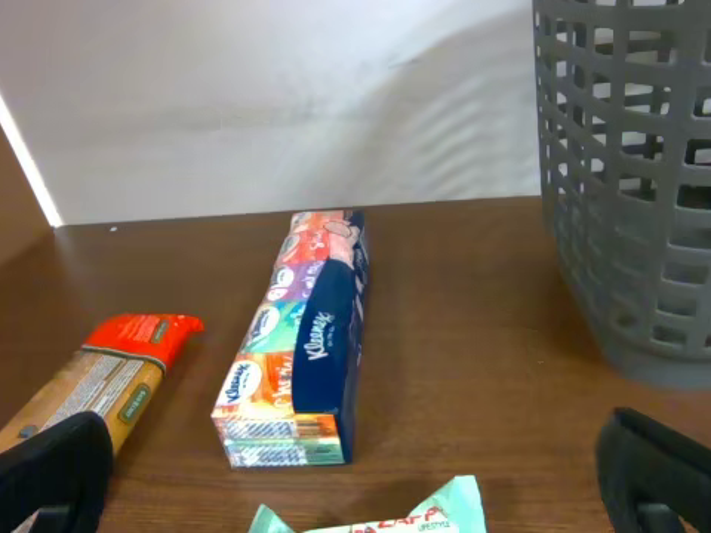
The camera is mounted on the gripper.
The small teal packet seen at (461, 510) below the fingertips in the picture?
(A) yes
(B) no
A
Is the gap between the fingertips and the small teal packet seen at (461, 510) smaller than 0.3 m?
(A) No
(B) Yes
B
